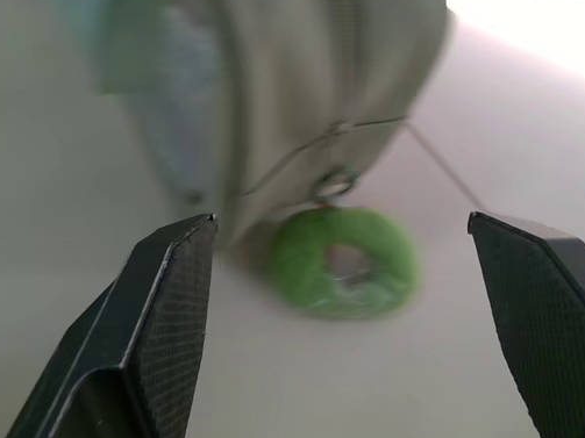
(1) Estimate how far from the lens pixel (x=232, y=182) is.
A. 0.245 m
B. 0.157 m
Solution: B.
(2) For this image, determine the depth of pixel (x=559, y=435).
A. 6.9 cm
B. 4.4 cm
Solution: A.
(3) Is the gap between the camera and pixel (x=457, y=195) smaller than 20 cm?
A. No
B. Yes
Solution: A.
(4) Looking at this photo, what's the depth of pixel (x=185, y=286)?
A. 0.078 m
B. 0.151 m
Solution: A.
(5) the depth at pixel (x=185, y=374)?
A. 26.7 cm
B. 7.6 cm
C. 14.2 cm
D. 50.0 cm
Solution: B.
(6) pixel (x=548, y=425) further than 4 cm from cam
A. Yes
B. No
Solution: A.
